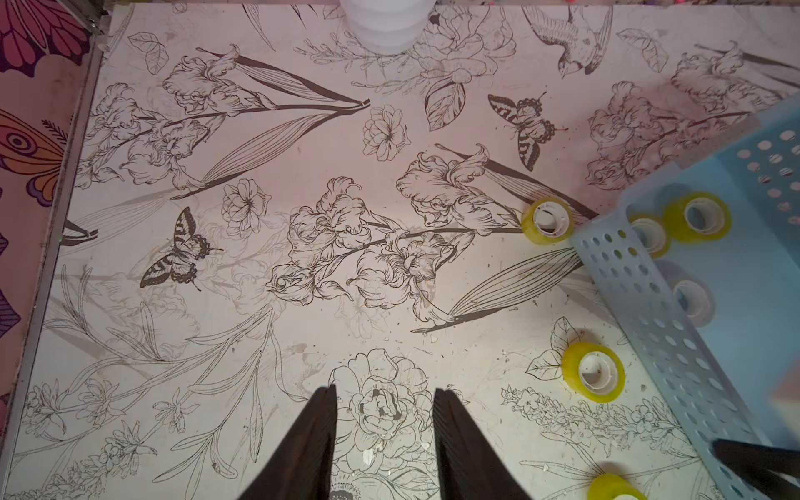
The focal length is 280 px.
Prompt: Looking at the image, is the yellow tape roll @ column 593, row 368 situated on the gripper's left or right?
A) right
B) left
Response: A)

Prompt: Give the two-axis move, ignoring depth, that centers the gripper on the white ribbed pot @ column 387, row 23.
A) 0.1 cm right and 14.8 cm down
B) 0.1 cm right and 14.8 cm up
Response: B)

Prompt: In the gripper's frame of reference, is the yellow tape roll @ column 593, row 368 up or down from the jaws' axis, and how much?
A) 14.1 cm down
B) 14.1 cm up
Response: A)

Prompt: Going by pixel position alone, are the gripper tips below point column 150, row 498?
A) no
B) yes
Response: A)

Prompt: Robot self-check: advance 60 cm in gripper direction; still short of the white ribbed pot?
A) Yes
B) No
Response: B)

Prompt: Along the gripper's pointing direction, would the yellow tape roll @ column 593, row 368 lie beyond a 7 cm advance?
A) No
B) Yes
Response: B)

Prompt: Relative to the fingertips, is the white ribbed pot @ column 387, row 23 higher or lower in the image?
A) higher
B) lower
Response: A)

